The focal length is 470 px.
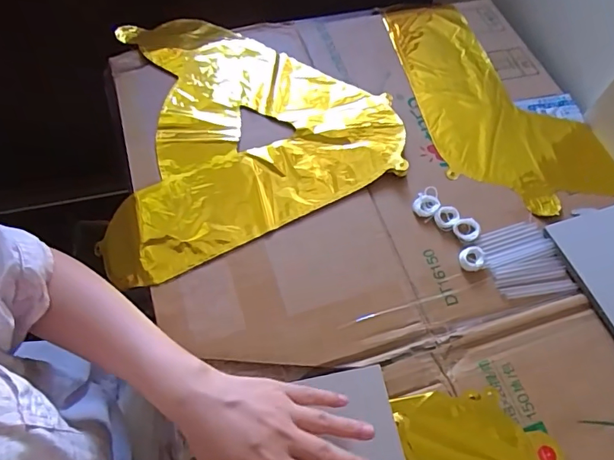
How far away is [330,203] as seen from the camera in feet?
1.698

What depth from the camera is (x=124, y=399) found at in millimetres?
531

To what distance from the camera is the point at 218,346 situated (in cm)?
43.0

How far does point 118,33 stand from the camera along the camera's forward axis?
0.654m

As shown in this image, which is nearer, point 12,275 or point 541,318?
point 12,275

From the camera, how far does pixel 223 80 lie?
1.967 ft

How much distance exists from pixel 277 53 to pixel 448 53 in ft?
0.800

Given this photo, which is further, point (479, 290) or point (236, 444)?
point (479, 290)

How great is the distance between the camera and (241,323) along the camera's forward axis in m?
0.444

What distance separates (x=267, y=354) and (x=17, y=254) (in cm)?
22.3

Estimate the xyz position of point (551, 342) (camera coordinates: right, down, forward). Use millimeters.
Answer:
(241, 112, 461)

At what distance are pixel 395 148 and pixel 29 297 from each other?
396 mm

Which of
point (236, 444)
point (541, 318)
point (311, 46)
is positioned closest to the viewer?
point (236, 444)

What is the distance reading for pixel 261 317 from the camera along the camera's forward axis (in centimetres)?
44.8

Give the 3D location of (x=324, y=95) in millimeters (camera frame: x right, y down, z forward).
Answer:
(22, -168, 584)

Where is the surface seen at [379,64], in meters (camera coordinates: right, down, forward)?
(0.099, -0.225, 0.636)

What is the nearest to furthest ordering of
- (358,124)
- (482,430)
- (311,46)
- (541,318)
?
(482,430), (541,318), (358,124), (311,46)

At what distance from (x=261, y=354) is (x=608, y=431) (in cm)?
32.3

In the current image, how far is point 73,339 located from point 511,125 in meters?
0.551

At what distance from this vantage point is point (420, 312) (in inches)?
18.25

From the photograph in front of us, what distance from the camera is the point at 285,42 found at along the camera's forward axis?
64.5 centimetres

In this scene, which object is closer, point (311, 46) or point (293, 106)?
point (293, 106)

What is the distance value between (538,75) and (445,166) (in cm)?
23.8
